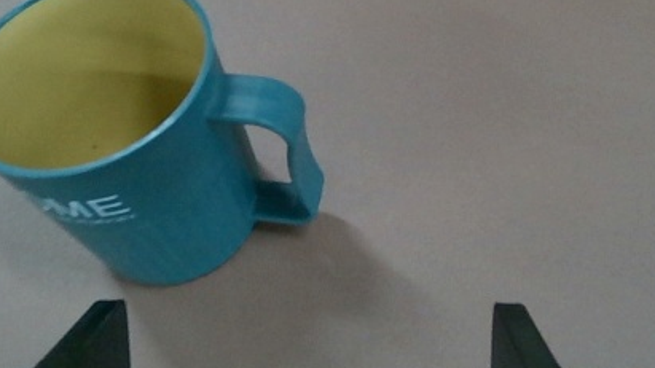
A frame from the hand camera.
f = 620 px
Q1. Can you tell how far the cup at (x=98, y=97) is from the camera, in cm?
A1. Around 24.9 cm

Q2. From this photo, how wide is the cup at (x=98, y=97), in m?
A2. Around 0.075 m

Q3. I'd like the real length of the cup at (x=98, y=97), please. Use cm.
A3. Around 11.9 cm

